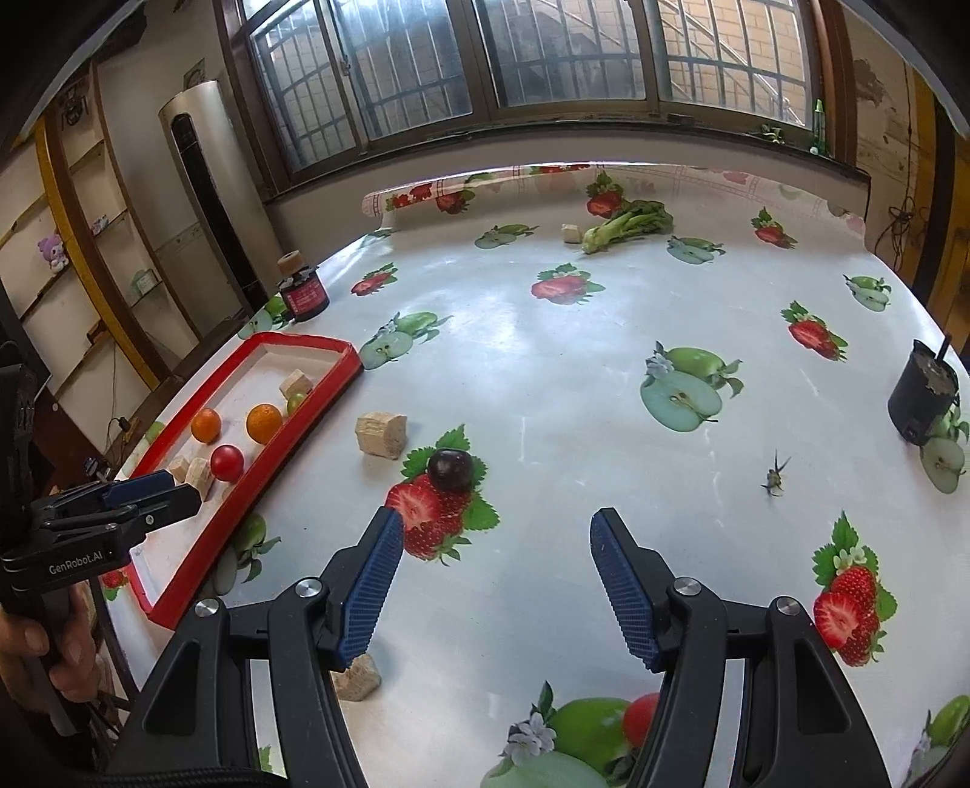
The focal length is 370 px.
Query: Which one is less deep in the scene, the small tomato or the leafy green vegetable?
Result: the small tomato
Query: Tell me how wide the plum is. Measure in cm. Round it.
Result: ~3 centimeters
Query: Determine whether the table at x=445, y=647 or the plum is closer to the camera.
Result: the table
